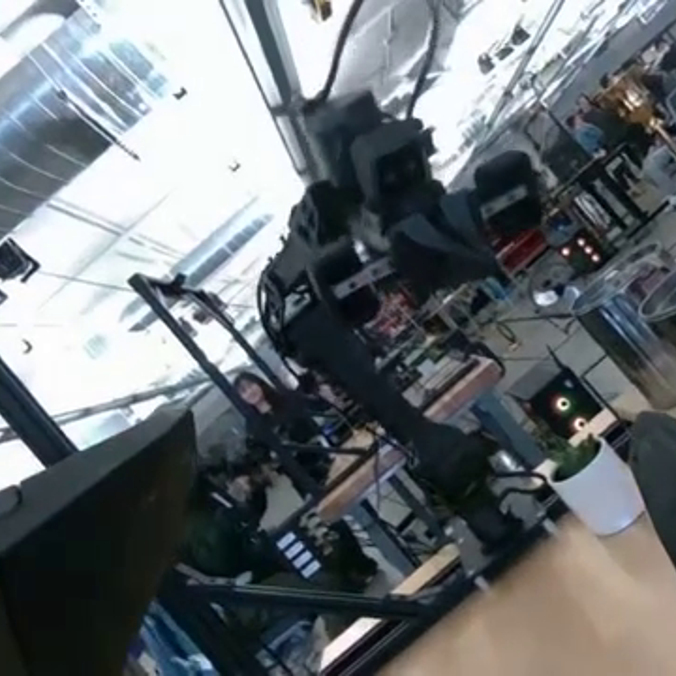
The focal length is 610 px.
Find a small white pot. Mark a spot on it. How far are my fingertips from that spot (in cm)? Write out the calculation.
Where the fingertips would meet: at (423, 438), depth ~ 10.9 cm
Small white pot: at (601, 496), depth ~ 61.8 cm
Forward = object depth - fingertip depth = 61.8 - 10.9 = 50.9 cm
Right of the fingertips ~ 23.2 cm
Down from the fingertips ~ 14.7 cm
Total distance = sqrt(forward**2 + right**2 + down**2) = sqrt(50.9**2 + 23.2**2 + 14.7**2) = 57.8 cm
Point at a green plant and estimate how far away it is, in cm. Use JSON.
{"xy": [573, 457], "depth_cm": 65.2}
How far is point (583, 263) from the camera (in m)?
5.165
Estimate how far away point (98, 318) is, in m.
5.052
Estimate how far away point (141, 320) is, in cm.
515.0
